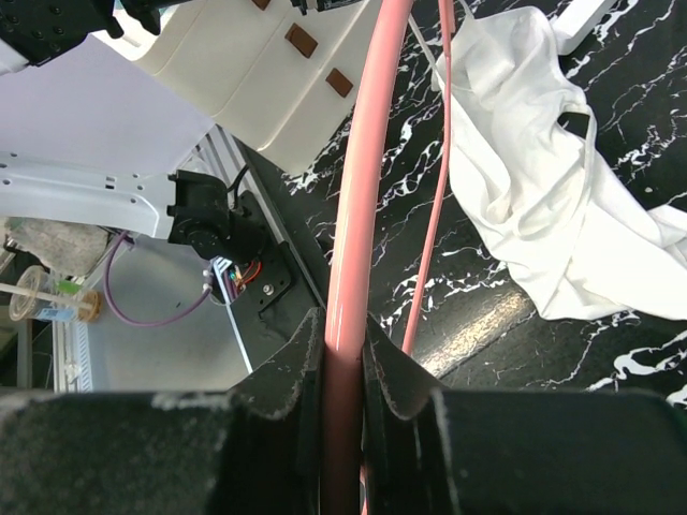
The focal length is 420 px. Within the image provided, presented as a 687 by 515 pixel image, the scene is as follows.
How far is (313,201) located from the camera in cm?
57.2

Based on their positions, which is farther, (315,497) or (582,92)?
(582,92)

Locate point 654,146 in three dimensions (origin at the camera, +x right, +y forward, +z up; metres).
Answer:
(0.266, 0.361, 0.101)

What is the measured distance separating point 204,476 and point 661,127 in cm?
45.7

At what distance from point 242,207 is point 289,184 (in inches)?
3.15

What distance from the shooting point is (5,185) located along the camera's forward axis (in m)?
0.39

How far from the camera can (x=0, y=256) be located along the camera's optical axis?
112.3 centimetres

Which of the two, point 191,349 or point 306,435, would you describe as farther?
point 191,349

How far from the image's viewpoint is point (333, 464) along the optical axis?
0.10 metres

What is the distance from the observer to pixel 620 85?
39.3 cm

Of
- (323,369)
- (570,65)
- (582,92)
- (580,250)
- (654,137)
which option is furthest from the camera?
(570,65)

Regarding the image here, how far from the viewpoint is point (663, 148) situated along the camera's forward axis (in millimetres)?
357

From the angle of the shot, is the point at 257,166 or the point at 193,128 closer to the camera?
the point at 257,166

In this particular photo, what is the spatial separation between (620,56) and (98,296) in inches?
35.12

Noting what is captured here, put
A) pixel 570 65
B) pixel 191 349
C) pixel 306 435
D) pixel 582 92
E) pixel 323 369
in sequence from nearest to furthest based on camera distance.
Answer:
pixel 306 435 < pixel 323 369 < pixel 582 92 < pixel 570 65 < pixel 191 349

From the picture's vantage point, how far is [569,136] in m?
0.39

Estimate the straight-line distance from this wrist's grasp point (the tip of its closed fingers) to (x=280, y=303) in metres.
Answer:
0.40

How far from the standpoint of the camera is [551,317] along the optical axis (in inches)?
13.96

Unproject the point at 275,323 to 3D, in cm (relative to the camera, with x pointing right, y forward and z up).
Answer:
(-9.2, 53.6, -7.8)

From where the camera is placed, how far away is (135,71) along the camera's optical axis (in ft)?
2.14

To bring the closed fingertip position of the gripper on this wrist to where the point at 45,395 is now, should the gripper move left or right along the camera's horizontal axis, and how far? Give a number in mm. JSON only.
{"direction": "left", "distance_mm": 23}

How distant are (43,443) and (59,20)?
33.5 cm

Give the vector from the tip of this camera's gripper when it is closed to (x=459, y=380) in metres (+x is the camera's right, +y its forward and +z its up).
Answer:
(0.107, 0.242, -0.091)

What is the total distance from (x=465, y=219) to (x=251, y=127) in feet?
0.93

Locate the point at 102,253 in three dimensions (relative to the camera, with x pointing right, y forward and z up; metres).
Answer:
(-0.505, 0.859, 0.017)

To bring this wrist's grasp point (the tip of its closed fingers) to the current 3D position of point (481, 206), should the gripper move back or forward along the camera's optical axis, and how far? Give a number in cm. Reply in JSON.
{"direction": "forward", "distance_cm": 23.5}

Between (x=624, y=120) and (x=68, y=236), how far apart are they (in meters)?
0.92
